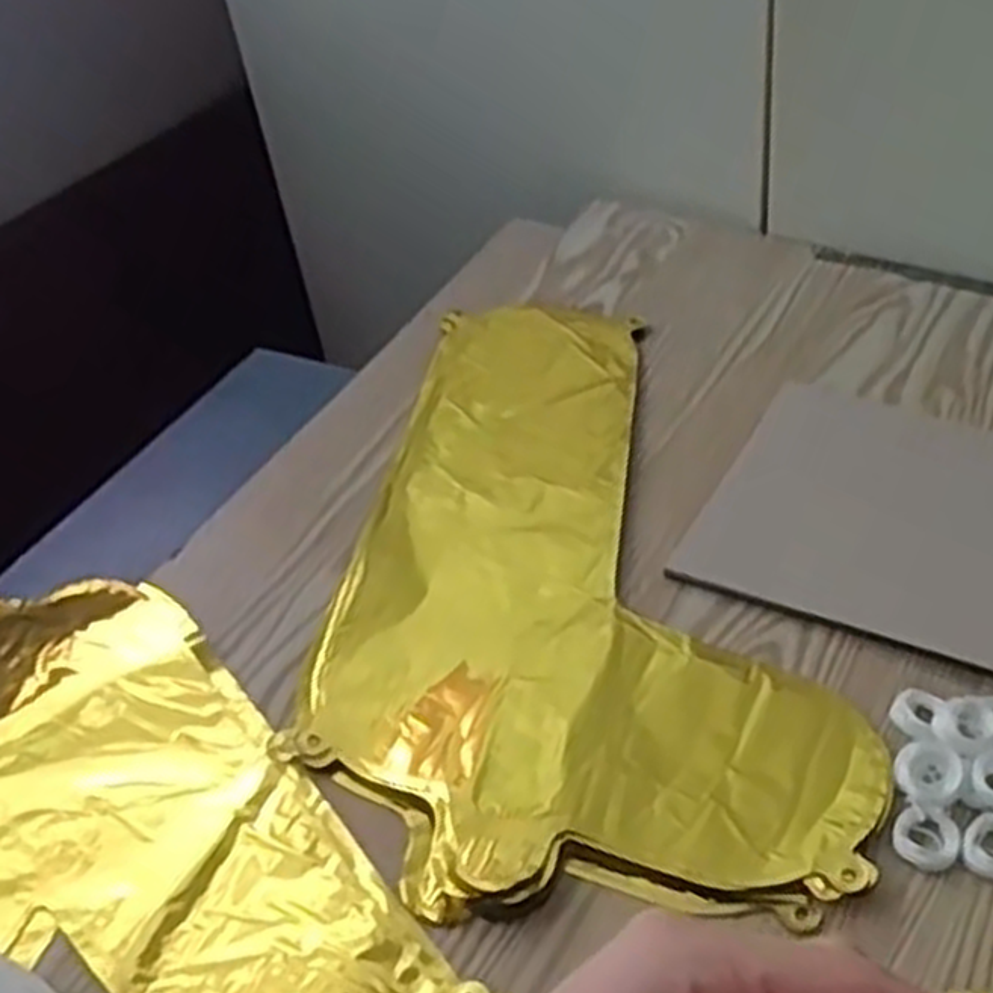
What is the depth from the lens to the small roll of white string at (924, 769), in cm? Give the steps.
Edge pixels: (894, 773), (963, 773)
Physical size parallel to the image plane ≈ 2.8 cm
Apparent size = 963 − 894 = 69 px
Focal length ≈ 1180 px
Distance = focal length × physical size ÷ apparent size = 1180 × 2.8 ÷ 69 = 47.9 cm
